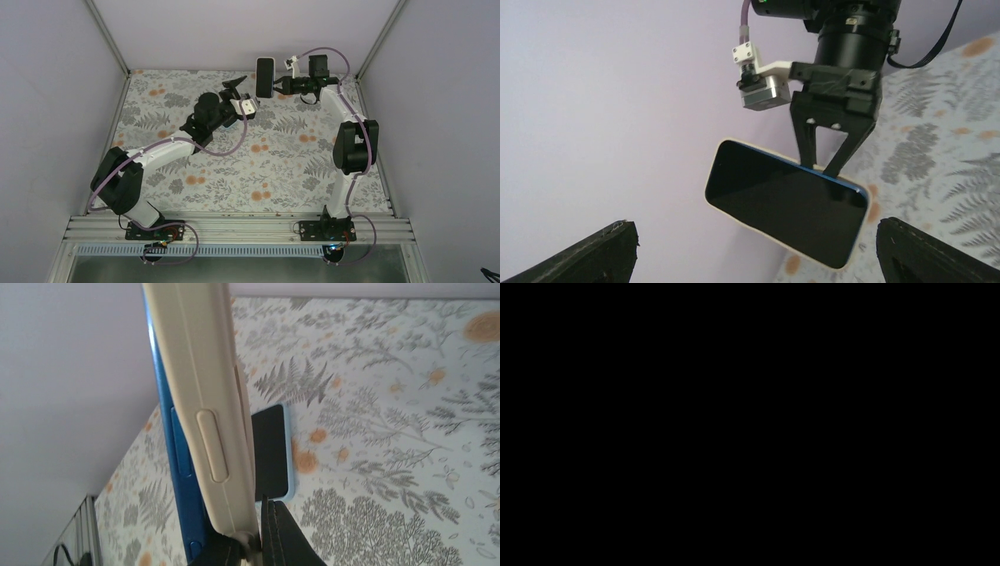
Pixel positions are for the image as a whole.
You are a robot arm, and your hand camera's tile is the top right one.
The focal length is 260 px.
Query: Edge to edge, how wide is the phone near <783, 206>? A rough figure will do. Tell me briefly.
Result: The phone near <783, 206>: about 71 mm.
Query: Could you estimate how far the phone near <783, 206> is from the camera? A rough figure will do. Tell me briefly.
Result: Depth: 226 mm.
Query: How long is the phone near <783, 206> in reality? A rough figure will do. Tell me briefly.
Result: Around 144 mm, longest side.
